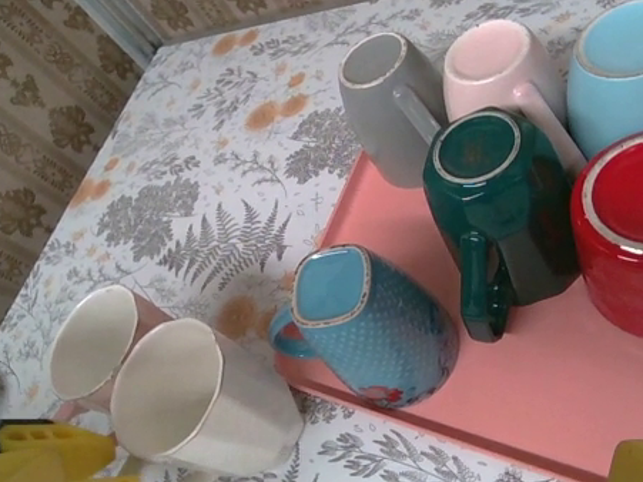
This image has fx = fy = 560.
### Pushing the dark green mug at (495, 180) rightward: does that bring it nearer the image centre?
no

### Using clock directions with 12 straight ahead, is the pink mug at (499, 66) nearer 9 o'clock or 3 o'clock for someone behind the camera facing the same way?
3 o'clock

### If the image were rotated 180 degrees, which side of the gray mug at (391, 87) would the pink mug at (499, 66) be on, left or right?
left

### Splitting the picture with one vertical line so the dark green mug at (495, 180) and the white mug at (191, 408) land on different sides, which side gets the dark green mug at (495, 180): right or left?
right

### To stack the white mug at (191, 408) on top of the gray mug at (391, 87), which way across the picture must the white mug at (191, 408) be moved, right or left?
right

### If the photo is rotated 90 degrees clockwise, which ends up farther left: the pink mug at (499, 66) or the dark green mug at (495, 180)?
the dark green mug

